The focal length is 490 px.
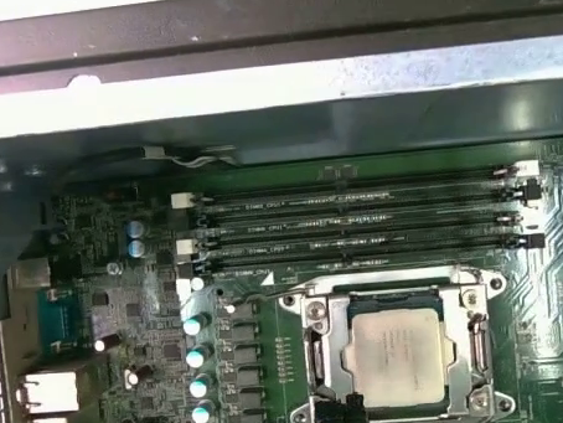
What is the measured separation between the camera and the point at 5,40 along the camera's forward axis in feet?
0.27

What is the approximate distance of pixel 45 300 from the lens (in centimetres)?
23.2

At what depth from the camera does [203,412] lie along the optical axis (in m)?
0.22

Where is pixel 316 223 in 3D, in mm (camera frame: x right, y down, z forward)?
(16, 6, 224)

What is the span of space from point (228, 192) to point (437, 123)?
0.10 metres

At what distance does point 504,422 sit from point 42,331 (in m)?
0.21

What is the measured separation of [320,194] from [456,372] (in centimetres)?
10.0

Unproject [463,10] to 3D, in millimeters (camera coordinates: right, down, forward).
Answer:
(28, -30, 74)

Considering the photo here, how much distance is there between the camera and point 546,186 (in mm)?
213

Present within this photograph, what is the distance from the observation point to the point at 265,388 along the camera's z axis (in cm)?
22.8

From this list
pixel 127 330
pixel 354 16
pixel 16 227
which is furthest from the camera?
pixel 127 330

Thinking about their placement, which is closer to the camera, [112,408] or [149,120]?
[149,120]

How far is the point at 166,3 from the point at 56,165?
122 mm

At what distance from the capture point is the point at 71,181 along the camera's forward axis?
23.2 cm

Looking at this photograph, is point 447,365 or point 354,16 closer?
point 354,16

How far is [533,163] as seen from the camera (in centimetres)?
19.7

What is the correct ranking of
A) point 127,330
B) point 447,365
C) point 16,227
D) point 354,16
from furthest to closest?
point 127,330 > point 447,365 > point 16,227 > point 354,16

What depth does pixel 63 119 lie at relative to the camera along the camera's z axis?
8.3cm

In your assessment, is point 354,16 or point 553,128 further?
point 553,128

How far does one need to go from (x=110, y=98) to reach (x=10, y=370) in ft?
0.57

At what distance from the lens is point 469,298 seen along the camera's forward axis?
21.1cm

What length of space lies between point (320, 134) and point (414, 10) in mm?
102

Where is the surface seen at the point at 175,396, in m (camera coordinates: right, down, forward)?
(-0.050, 0.088, 0.234)
